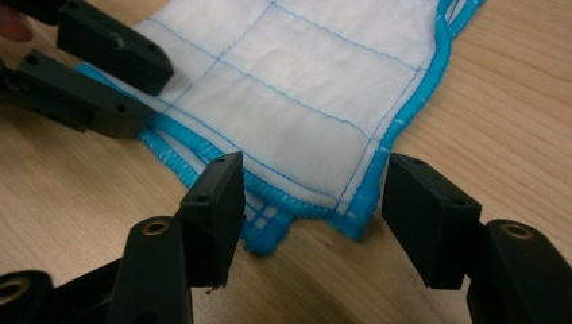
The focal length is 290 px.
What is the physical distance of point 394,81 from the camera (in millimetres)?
137

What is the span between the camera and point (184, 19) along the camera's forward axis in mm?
156

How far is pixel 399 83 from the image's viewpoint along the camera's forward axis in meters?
0.137

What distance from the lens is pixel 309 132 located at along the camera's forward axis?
12.2cm

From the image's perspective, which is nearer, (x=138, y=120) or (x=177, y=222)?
(x=177, y=222)

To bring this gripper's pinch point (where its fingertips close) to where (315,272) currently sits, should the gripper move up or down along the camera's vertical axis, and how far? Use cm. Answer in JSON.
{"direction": "down", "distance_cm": 3.2}

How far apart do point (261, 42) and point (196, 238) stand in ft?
0.379

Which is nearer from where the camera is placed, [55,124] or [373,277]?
[373,277]

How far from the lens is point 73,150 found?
12.7 cm

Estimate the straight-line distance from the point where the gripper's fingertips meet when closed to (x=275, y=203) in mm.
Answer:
16

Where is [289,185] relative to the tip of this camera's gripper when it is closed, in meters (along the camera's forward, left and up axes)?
(0.000, 0.007, -0.003)

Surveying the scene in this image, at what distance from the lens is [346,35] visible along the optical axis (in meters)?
0.154

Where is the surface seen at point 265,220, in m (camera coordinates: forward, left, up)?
(0.108, 0.007, -0.022)

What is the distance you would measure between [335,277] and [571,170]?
4.27 inches

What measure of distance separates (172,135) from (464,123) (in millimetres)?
129

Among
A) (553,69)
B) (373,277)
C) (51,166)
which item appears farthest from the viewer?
(553,69)

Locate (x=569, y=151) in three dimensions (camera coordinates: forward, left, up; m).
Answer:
(0.124, -0.121, 0.004)

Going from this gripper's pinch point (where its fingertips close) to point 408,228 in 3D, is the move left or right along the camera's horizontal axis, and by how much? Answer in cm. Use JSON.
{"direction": "right", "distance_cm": 2.5}

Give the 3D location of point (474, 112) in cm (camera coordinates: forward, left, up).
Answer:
(13.5, -8.7, 2.3)

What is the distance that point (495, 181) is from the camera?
118 mm

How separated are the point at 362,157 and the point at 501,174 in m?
0.060

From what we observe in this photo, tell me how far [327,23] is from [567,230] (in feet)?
0.461

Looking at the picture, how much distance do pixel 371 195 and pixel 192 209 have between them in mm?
63

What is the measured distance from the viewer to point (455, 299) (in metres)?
0.099

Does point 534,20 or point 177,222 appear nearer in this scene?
point 177,222

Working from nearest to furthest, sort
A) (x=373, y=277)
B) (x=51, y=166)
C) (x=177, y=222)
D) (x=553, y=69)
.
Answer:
(x=177, y=222) < (x=373, y=277) < (x=51, y=166) < (x=553, y=69)

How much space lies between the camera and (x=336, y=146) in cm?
11.9
